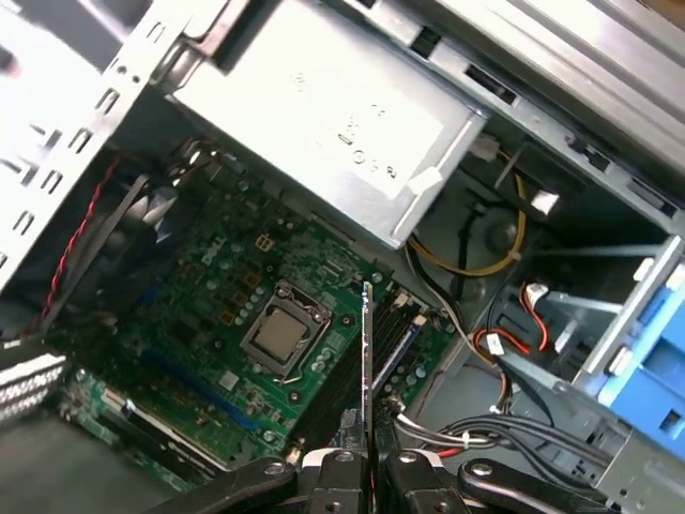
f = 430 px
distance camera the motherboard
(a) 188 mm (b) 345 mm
(b)
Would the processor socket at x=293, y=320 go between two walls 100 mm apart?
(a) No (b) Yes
(b)
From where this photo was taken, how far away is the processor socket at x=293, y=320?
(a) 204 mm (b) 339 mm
(b)
